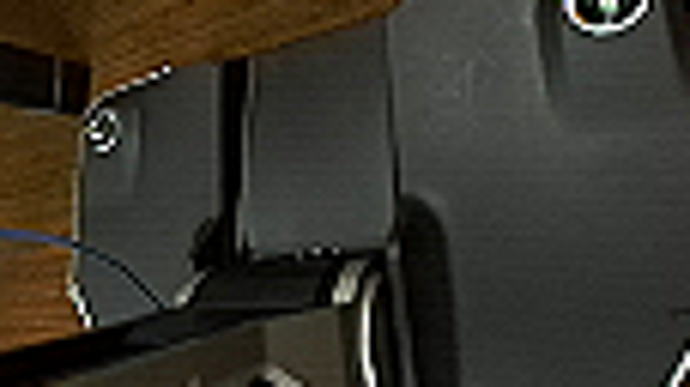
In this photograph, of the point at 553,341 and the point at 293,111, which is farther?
the point at 293,111

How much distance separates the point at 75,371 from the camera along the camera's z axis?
206mm

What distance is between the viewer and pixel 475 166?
46.6 centimetres

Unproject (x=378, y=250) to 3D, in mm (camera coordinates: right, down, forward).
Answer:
(27, 49, 476)

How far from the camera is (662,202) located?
42.0cm

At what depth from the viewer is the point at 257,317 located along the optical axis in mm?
346

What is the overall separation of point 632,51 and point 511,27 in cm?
9.1

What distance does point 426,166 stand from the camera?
0.477 metres

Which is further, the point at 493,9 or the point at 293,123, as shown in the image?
the point at 293,123

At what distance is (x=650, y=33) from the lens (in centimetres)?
43.2

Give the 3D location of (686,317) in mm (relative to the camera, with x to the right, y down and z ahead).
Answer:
(230, 84, 403)

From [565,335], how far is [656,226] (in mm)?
102

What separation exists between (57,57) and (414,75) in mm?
754

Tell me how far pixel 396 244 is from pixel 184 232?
0.828 feet

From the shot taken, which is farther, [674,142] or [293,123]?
[293,123]

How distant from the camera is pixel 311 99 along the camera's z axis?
0.589 meters

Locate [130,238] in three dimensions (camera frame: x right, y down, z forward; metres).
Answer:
(-0.251, 0.053, 0.618)

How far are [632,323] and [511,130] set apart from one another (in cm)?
16.6

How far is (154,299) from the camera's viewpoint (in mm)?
577

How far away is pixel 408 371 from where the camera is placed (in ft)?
1.422

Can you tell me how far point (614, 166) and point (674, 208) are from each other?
0.048m
